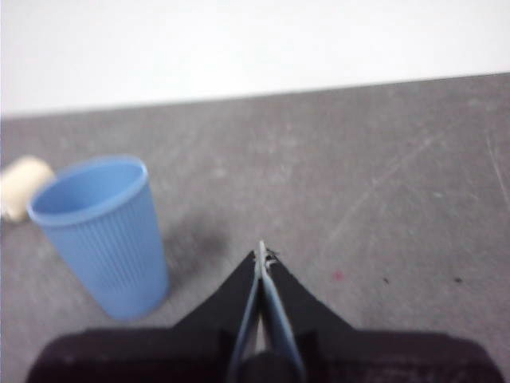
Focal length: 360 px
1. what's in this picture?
A blue ribbed cup stands on a scuffed dark grey surface with a beige object partly hidden behind it, a pale background beyond, and dark gripper fingers at the bottom.
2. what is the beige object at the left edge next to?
It's next to the blue cup, just behind its left side.
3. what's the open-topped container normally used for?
holding drinks
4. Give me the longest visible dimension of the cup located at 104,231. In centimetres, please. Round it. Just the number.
12
